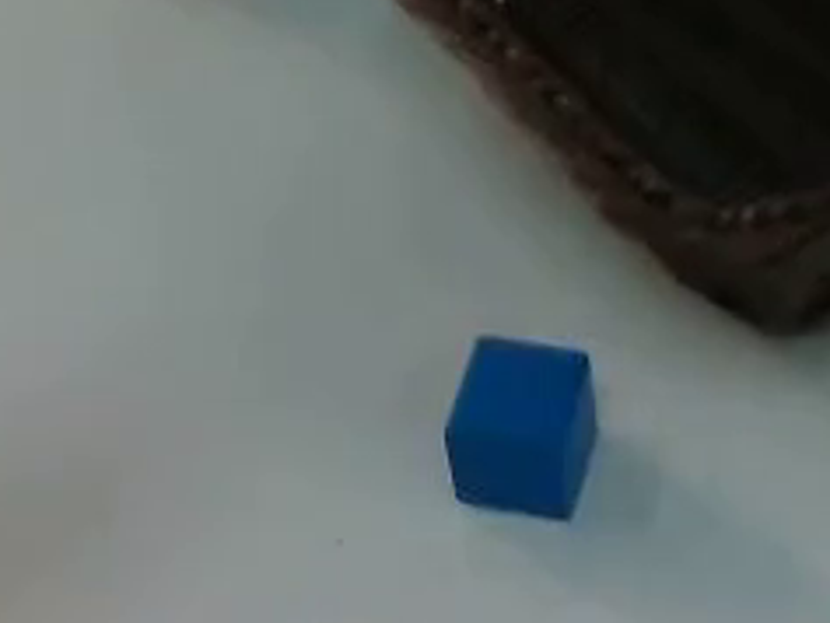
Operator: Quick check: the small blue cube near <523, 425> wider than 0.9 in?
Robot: yes
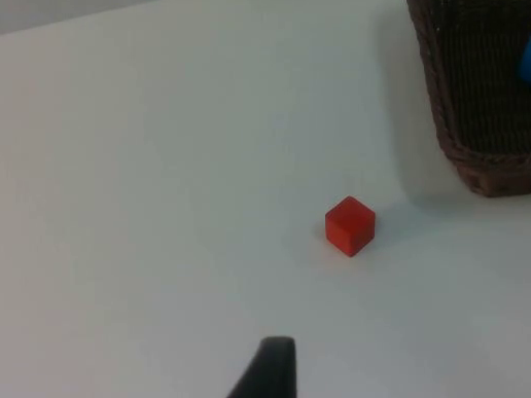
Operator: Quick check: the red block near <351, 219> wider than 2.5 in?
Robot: no
